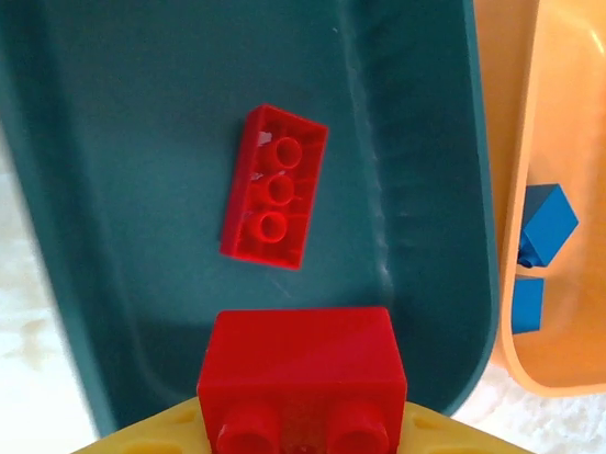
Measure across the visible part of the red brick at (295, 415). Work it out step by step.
Actual size ~ 3.1 cm
Edges: (203, 418), (402, 413)
Size in the image = sqrt((402 - 203)**2 + (418 - 413)**2) = 199 px
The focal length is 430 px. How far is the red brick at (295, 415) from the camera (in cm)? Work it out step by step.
Depth = focal length * actual size / size in the image = 430 * 3.1 / 199 = 6.7 cm
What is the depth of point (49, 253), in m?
0.112
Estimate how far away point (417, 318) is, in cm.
22.1
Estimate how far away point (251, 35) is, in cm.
19.1
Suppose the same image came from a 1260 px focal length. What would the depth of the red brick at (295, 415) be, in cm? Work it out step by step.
Depth = focal length * actual size / size in the image = 1260 * 3.1 / 199 = 19.6 cm
